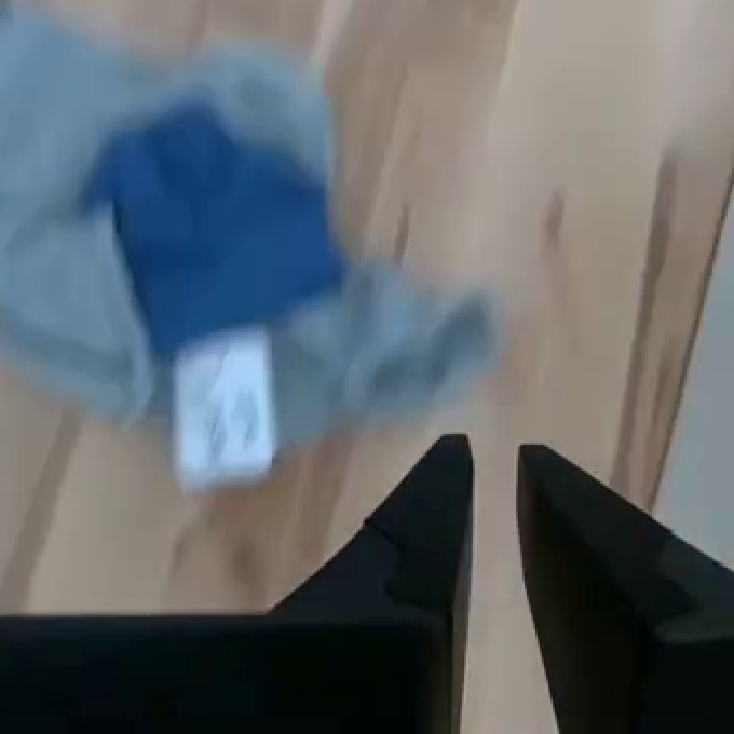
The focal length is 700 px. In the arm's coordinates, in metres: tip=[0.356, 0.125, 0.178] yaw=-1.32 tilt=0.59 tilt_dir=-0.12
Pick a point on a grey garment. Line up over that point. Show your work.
Grey garment: pixel (3, 96)
Spot straight below the gripper: (348, 474)
Gap right in the image: about -0.140 m
Gap up in the image: about 0.143 m
Image right, in the arm's axes = (cos(yaw), sin(yaw)) = (cos(-1.32), sin(-1.32)) = (0.248, -0.969)
Image up, in the arm's axes = (-sin(yaw), cos(yaw)) = (0.969, 0.248)
Move = gap right * image right + gap up * image up = -0.140 * (0.248, -0.969) + 0.143 * (0.969, 0.248) = (0.104, 0.171) m
New position = tip + move = (0.356, 0.125) + (0.104, 0.171) = (0.460, 0.296) m
Distance to move = sqrt(0.104^2 + 0.171^2) = 0.200 m
Lined up to begin with (within 0.02 m)? 0.200 >= 0.02, so no
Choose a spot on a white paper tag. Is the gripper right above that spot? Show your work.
White paper tag: pixel (223, 378)
Spot straight below the gripper: (348, 474)
Gap right in the image: about -0.051 m
Gap up in the image: about 0.035 m
Image right, in the arm's axes = (cos(yaw), sin(yaw)) = (cos(-1.32), sin(-1.32)) = (0.248, -0.969)
Image up, in the arm's axes = (-sin(yaw), cos(yaw)) = (0.969, 0.248)
Move = gap right * image right + gap up * image up = -0.051 * (0.248, -0.969) + 0.035 * (0.969, 0.248) = (0.021, 0.058) m
New position = tip + move = (0.356, 0.125) + (0.021, 0.058) = (0.377, 0.183) m
Distance to move = sqrt(0.021^2 + 0.058^2) = 0.062 m
Lined up (within 0.02 m)? 0.062 >= 0.02, so no
